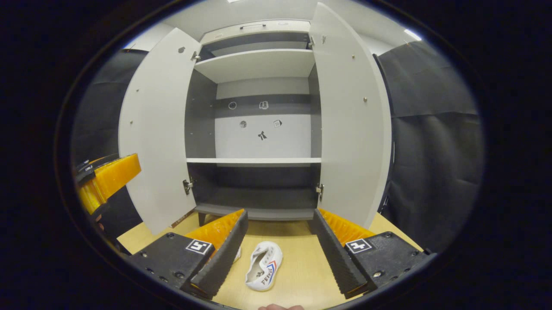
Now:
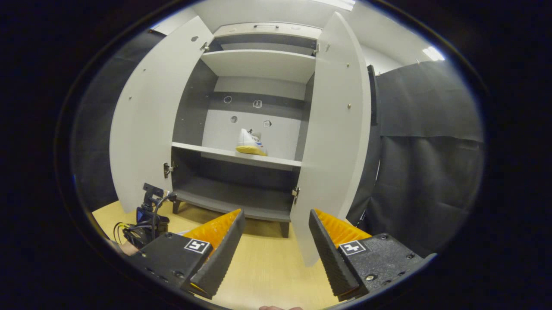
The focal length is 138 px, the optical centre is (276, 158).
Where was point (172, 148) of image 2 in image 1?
[188, 164]
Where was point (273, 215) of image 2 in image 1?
[298, 215]
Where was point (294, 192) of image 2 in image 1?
[318, 189]
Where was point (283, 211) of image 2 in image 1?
[309, 209]
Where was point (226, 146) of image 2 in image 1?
[241, 153]
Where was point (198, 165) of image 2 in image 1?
[217, 175]
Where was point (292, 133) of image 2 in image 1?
[304, 129]
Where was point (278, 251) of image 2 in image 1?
[311, 249]
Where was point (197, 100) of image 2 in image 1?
[201, 111]
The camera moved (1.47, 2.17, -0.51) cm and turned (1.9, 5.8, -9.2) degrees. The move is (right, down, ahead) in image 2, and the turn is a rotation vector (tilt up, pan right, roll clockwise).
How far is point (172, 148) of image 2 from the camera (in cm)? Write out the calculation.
Match in image 1: (188, 164)
Lens distortion: too large to triangulate
Depth ~ 39.6 cm
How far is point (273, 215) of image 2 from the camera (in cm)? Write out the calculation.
Match in image 1: (298, 215)
Lens distortion: too large to triangulate
Depth ~ 39.0 cm
